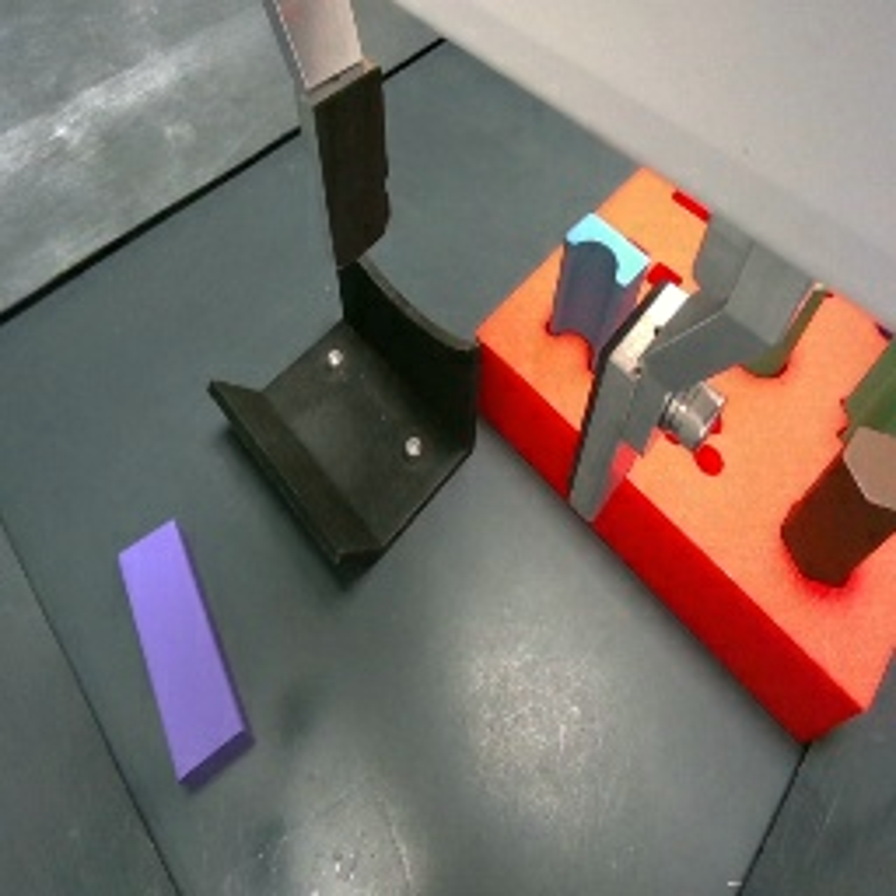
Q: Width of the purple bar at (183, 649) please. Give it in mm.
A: 34 millimetres
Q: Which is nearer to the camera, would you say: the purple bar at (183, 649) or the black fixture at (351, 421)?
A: the purple bar
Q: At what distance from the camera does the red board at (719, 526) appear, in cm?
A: 26.7 centimetres
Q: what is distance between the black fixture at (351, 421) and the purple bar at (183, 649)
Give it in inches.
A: 5.4 inches
